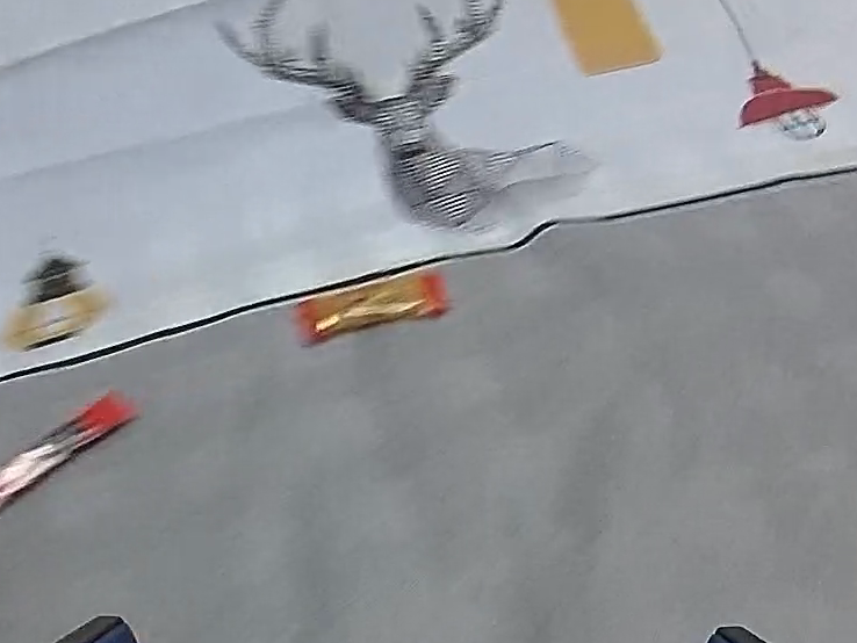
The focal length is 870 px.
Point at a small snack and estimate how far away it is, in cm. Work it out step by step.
Pixel: (373, 306)
Edges: (297, 321), (446, 290)
Apparent size = sqrt((446 - 297)^2 + (321 - 290)^2) = 152 px
Physical size: about 7.6 cm
Distance = focal length * physical size / apparent size = 870 * 7.6 / 152 = 43.5 cm
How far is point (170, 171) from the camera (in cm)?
49.2
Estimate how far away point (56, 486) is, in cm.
36.3
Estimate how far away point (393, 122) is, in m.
0.51
